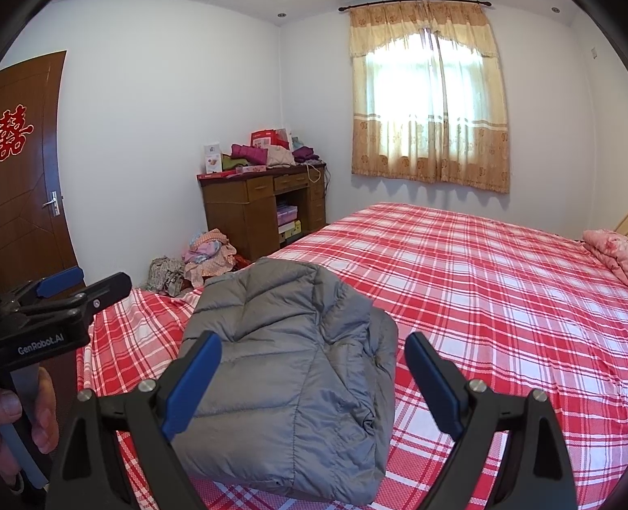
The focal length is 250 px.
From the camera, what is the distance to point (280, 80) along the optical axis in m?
2.463

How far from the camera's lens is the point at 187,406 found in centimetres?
7.4

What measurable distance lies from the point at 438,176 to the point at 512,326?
1.901 meters

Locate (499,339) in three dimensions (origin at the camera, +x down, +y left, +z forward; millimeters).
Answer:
(154, -353, 358)

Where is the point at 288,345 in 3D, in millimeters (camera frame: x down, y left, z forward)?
(105, 29, 278)

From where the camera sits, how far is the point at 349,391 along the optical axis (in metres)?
0.229

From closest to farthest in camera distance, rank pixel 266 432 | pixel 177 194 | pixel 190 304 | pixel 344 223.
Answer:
pixel 266 432 < pixel 190 304 < pixel 344 223 < pixel 177 194

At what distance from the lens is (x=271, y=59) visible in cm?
226.6

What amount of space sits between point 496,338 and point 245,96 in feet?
9.026

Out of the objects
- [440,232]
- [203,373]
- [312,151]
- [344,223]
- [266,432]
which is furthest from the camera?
[312,151]

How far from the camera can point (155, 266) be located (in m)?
1.666

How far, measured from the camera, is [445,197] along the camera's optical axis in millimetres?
2041

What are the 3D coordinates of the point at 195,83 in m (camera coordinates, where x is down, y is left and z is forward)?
(-1.549, 1.039, 1.667)

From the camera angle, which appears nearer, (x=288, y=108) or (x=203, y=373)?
(x=203, y=373)

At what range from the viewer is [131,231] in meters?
1.544

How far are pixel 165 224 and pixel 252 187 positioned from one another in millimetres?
794

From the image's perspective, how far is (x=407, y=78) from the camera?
1.758 m

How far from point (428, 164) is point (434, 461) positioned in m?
2.224

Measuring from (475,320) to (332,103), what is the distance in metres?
2.573

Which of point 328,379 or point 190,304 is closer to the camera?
point 328,379

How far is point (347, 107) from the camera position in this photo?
2238mm

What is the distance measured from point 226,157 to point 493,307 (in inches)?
82.36
